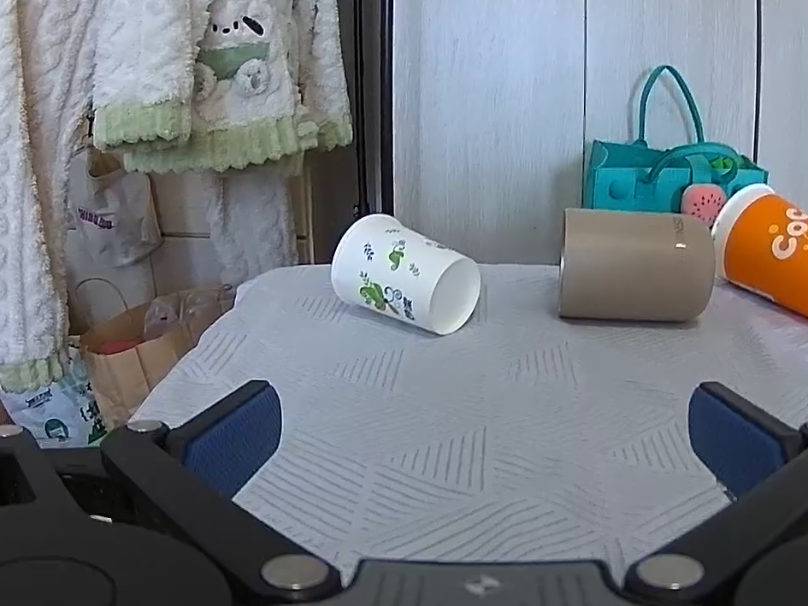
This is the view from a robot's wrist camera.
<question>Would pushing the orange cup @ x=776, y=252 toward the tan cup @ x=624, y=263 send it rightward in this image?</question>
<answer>no</answer>
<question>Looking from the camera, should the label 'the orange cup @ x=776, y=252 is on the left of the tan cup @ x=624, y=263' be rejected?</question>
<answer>yes</answer>
